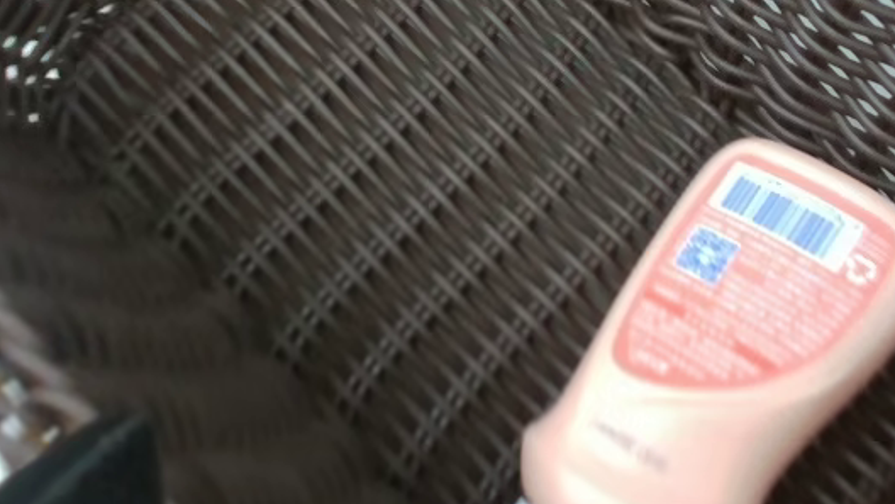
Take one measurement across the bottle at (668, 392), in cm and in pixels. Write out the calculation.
Physical span ≈ 4.6 cm
Opposite edges: (594, 343), (783, 469)
Apparent span = √((783 - 594)² + (469 - 343)²) = 227 px
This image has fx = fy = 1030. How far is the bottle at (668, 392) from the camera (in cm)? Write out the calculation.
Depth = focal length · physical span / apparent span = 1030 · 4.6 / 227 = 20.9 cm
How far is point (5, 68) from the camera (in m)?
0.245
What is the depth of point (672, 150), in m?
0.255
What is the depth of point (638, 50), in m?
0.263
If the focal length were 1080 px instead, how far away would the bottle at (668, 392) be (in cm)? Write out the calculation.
Depth = focal length · physical span / apparent span = 1080 · 4.6 / 227 = 21.9 cm
